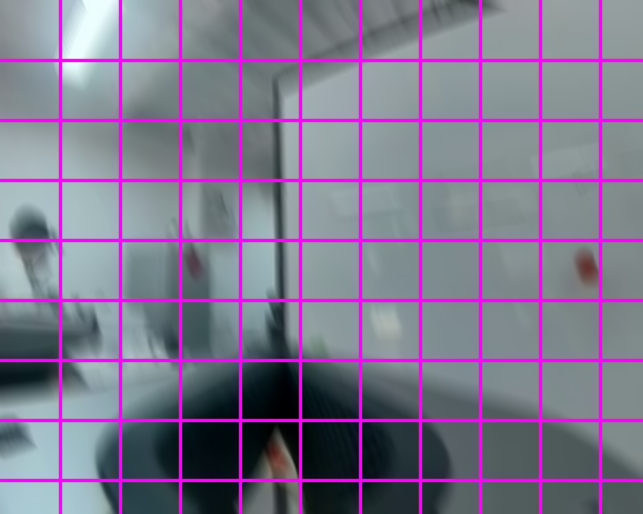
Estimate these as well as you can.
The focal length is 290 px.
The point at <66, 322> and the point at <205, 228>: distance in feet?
10.9
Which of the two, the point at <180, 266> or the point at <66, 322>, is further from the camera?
point at <180, 266>
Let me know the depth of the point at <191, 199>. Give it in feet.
10.8
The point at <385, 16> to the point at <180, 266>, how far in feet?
9.3
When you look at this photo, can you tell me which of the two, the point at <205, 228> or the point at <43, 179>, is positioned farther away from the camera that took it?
point at <205, 228>
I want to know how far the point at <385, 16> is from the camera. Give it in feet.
6.1
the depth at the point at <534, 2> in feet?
1.4
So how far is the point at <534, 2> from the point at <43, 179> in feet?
11.5
